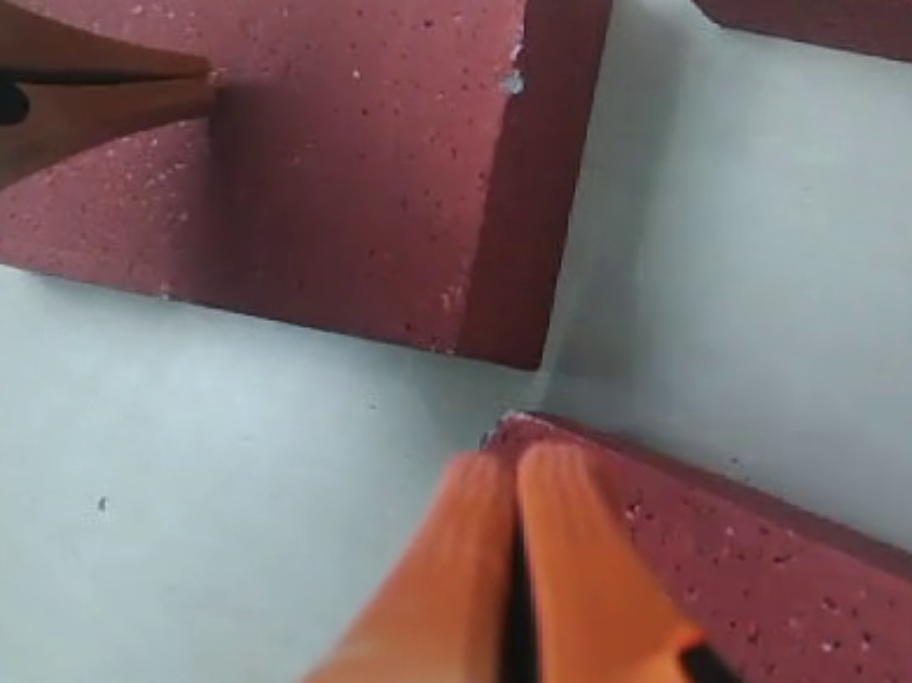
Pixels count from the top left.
Looking at the image, how far left or right of the fingertips is the brick at x=377, y=181? Roughly is fine.
left by 37 millimetres
How far forward must the end effector still travel before its fingertips draw even with the brick at x=377, y=181? Roughly is fine.
approximately 189 millimetres
